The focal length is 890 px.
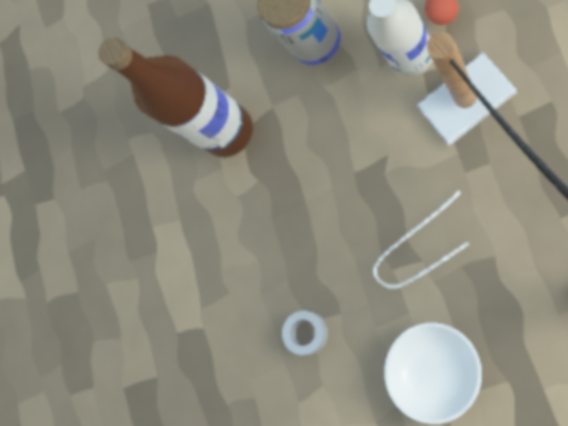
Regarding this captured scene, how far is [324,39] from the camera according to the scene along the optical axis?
1.11 meters

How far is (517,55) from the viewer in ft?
3.55

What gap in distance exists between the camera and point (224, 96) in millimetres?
1110

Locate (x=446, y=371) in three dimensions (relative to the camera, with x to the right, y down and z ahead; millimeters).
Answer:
(189, 183, 1039)

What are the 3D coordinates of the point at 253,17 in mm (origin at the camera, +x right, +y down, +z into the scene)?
(-43, -269, 1218)

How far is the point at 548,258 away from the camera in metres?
1.03

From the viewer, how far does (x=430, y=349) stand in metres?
1.05

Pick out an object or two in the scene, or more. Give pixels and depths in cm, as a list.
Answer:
- bottle [398,34]: 101.0 cm
- ball [441,7]: 108.4 cm

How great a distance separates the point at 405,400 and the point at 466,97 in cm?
36.0

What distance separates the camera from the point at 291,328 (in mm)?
1098

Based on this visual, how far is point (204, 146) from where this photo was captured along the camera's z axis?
1.14 meters

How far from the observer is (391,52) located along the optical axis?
104.8 cm
